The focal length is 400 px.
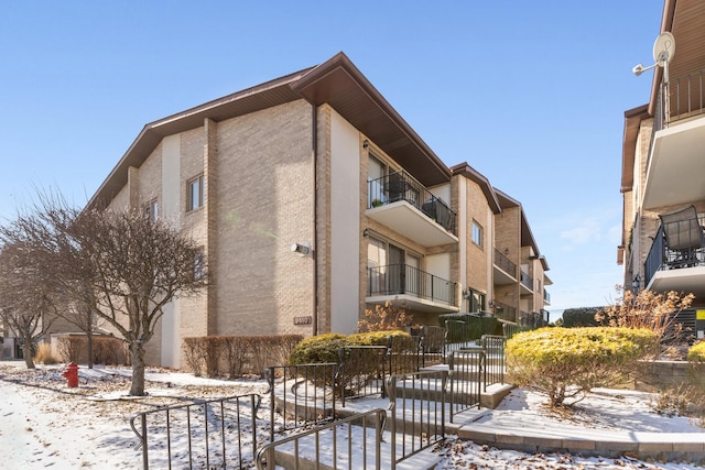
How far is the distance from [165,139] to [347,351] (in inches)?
579

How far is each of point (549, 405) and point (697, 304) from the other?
26.2ft

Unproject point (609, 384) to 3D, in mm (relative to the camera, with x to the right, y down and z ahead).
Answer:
(3936, 2292, 6086)

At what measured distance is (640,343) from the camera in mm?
6312

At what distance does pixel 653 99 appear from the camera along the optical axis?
1129cm

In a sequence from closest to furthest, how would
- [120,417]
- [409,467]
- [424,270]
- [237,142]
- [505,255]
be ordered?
[409,467] → [120,417] → [237,142] → [424,270] → [505,255]

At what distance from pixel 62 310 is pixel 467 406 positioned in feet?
42.1

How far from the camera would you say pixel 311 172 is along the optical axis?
490 inches

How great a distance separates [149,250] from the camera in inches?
409

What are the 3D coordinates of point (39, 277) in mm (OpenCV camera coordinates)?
(-7454, 1022, 9461)

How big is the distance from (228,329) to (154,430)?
7.38 meters

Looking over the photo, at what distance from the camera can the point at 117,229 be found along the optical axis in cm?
1022

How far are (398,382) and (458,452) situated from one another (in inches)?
94.8

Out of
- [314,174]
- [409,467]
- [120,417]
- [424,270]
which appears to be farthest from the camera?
[424,270]

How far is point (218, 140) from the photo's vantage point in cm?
1533

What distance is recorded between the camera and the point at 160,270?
10688 millimetres

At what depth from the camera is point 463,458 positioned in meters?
4.56

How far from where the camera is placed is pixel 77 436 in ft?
21.2

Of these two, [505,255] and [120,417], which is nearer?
[120,417]

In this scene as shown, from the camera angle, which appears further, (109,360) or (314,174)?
(109,360)

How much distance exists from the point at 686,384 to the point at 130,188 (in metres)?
21.0

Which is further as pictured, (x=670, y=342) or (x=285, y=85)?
(x=285, y=85)

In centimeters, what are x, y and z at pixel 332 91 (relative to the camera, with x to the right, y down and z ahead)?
(-62, -435, 1209)
